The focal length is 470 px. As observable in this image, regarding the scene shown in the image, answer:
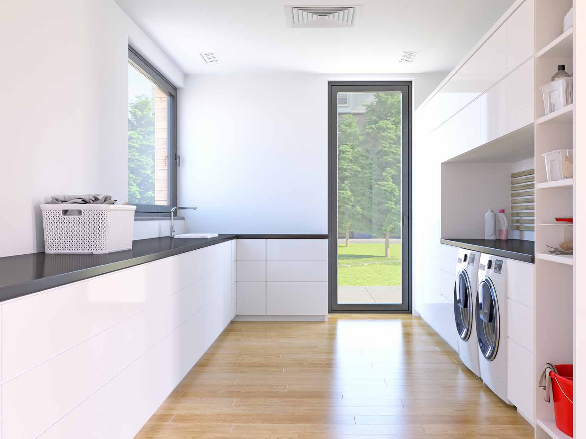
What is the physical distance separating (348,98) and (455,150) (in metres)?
1.91

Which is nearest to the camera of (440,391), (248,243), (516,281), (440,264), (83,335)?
(83,335)

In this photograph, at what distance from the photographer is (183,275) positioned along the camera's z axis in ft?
9.02

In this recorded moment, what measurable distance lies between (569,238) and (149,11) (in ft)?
9.98

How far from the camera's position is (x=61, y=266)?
1.65 meters

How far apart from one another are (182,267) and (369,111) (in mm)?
3057

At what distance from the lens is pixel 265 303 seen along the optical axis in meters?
4.56

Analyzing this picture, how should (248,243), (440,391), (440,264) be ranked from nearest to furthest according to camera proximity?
(440,391) < (440,264) < (248,243)

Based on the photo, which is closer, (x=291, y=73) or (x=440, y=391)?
(x=440, y=391)

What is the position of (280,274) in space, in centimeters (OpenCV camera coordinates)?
(-12, 54, 455)

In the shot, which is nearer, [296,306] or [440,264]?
[440,264]

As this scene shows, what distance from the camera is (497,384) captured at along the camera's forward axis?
8.33 feet

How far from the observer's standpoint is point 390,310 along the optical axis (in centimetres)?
497

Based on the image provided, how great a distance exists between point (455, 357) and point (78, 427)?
8.73 feet

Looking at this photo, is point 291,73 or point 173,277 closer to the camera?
point 173,277

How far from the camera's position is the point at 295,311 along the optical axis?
179 inches

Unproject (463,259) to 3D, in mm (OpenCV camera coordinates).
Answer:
(1140, 267, 3117)

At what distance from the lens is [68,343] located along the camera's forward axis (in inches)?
56.7

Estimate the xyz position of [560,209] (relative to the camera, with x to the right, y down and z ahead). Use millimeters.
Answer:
(1174, -44, 2031)

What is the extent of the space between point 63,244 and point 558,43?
2354 millimetres

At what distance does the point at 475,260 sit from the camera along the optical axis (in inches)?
114

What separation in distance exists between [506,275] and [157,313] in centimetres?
178

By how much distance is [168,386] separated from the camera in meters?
2.45
